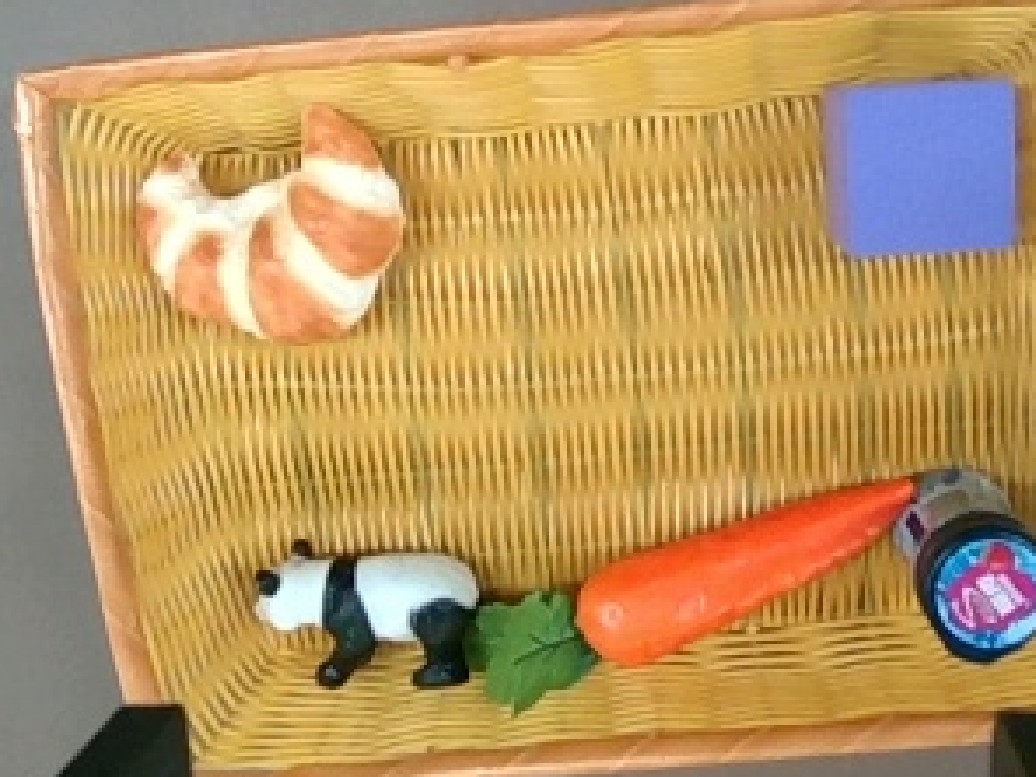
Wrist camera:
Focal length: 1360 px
width across the block seen at 918,148 (millimeters): 68
depth order the block seen at 918,148 vs the tray seen at 621,348 - farther: tray
